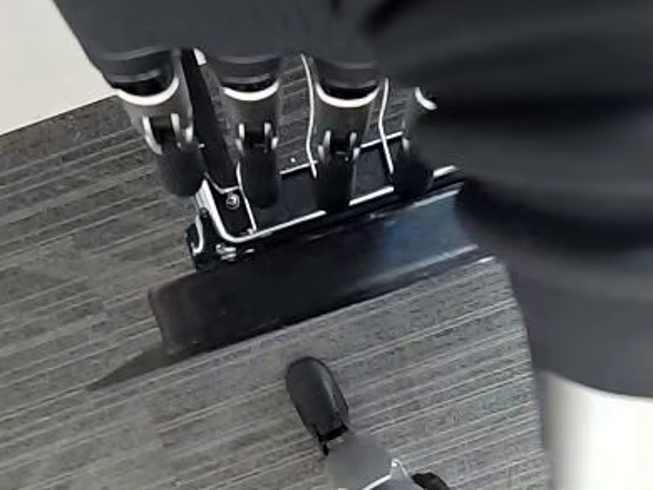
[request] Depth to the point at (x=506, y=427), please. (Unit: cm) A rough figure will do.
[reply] Approximately 77 cm.
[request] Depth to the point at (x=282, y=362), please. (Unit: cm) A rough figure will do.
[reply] Approximately 75 cm.
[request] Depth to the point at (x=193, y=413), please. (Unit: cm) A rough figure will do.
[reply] Approximately 75 cm.
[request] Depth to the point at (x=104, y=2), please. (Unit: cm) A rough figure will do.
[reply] Approximately 9 cm.
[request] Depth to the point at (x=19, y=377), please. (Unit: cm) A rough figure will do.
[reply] Approximately 74 cm.
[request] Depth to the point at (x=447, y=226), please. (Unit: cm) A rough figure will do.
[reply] Approximately 16 cm.
